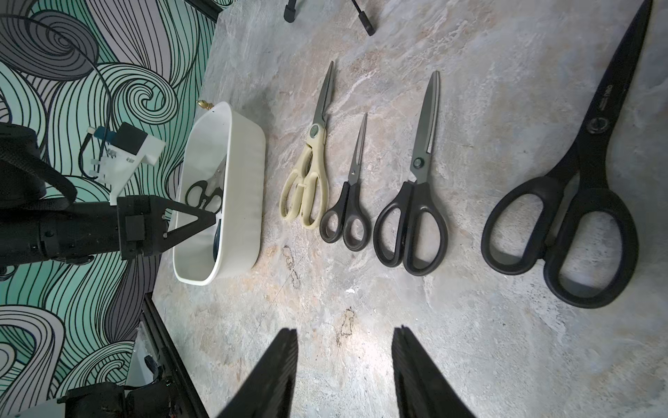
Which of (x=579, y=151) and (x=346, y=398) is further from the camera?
(x=346, y=398)

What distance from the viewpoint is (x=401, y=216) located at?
206 mm

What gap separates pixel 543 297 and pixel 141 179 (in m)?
0.778

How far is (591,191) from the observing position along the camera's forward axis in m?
0.136

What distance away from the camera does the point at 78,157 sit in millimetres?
508

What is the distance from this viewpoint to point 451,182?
19.3 cm

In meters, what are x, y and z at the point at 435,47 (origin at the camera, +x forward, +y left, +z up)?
(0.217, -0.089, 0.137)

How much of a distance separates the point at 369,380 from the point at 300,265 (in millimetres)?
135

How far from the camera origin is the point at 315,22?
33.6cm

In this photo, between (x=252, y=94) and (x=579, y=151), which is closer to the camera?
(x=579, y=151)

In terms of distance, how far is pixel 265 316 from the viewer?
31.9cm

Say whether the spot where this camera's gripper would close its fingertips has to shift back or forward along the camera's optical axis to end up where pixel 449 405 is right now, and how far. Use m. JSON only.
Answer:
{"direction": "back", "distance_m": 0.035}

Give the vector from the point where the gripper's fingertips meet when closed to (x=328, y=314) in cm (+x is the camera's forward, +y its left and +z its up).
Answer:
(15.9, 1.3, -5.9)

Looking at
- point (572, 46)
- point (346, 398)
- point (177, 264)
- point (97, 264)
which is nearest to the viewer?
point (572, 46)

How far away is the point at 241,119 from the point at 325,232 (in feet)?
0.646

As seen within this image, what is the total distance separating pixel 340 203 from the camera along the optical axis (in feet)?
0.829

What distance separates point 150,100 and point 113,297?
18.62 inches

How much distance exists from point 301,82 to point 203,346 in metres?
0.448

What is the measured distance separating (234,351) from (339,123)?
13.60 inches

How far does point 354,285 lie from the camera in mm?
238

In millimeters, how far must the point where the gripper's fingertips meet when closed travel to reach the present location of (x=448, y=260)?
126

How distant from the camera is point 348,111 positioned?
27.5cm

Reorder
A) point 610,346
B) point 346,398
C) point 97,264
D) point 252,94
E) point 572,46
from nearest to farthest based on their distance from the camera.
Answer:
point 610,346 < point 572,46 < point 346,398 < point 252,94 < point 97,264

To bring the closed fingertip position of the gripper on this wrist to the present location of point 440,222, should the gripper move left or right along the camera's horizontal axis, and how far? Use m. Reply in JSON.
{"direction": "right", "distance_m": 0.079}

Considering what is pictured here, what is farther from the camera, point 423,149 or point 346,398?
point 346,398

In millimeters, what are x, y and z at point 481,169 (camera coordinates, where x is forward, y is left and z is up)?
(181, -109, 26)

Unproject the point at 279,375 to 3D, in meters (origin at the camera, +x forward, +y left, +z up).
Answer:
(0.077, 0.020, -0.051)
